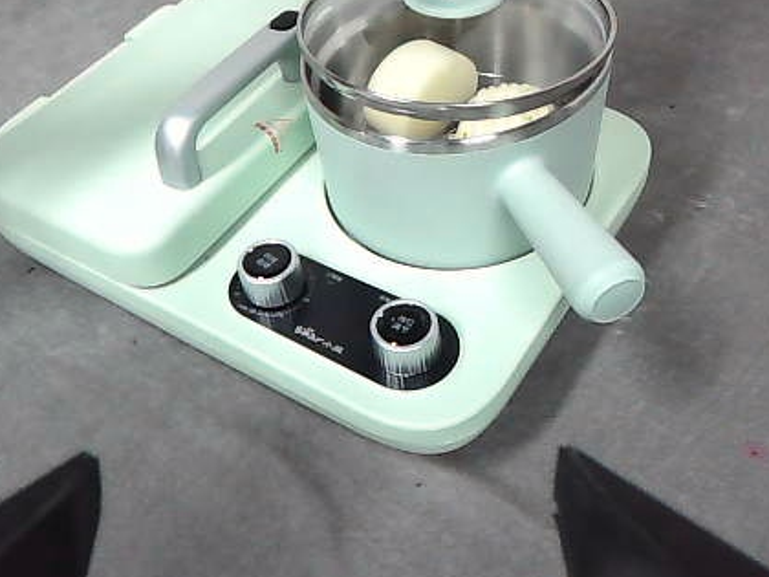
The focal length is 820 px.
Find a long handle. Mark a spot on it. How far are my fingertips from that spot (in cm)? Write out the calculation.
Where the fingertips would meet: pixel (330, 478), depth ~ 12.3 cm
Long handle: pixel (595, 272), depth ~ 33.6 cm
Ahead = object depth - fingertip depth = 33.6 - 12.3 = 21.3 cm
Right of the fingertips ~ 10.9 cm
Down from the fingertips ~ -3.3 cm
Distance = sqrt(ahead**2 + right**2 + down**2) = sqrt(21.3**2 + 10.9**2 + (-3.3)**2) = 24.2 cm
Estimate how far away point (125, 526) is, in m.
0.43
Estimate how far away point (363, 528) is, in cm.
40.6
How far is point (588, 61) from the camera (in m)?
0.40
